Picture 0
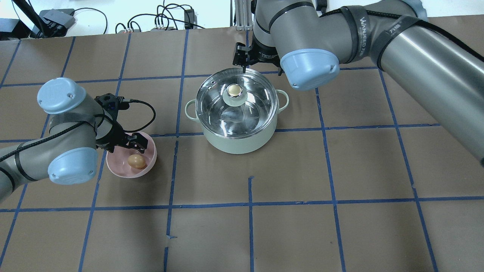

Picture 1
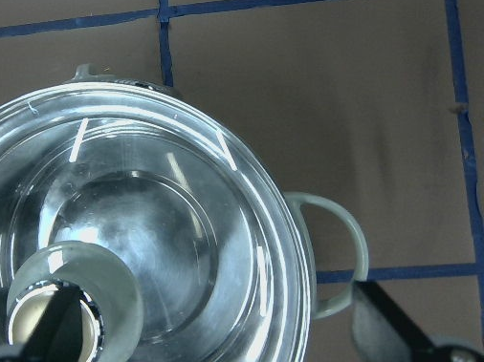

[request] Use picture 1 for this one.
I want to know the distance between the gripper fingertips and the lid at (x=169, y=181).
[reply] About 17.5 cm.
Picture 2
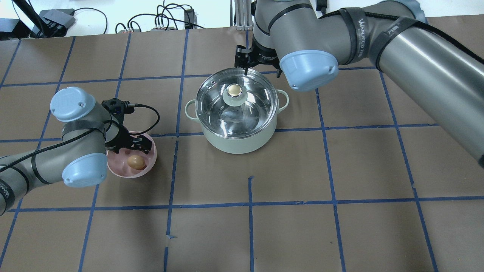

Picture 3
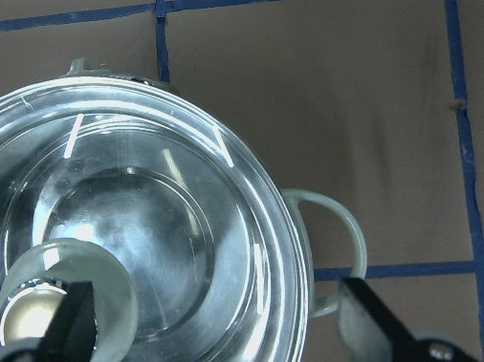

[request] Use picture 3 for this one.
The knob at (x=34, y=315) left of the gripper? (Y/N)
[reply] Y.
